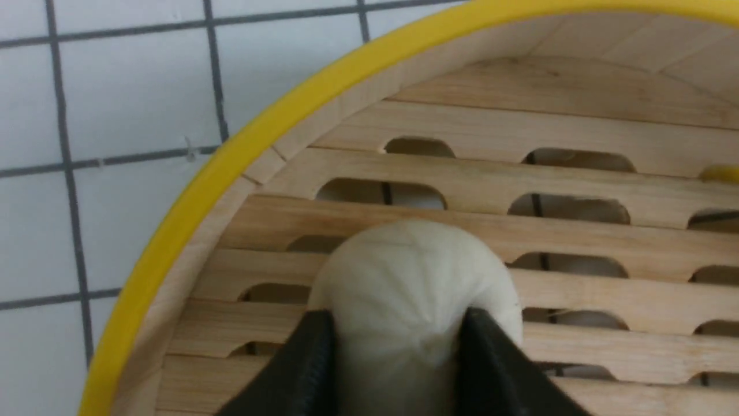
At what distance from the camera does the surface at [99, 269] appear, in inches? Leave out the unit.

6.5

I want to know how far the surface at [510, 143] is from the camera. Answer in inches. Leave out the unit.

5.9

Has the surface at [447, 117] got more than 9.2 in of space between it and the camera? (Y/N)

N

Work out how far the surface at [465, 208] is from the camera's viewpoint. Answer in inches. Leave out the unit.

5.8

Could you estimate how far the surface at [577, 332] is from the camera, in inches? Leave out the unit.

5.8

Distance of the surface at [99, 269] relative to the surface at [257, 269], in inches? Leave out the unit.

2.4

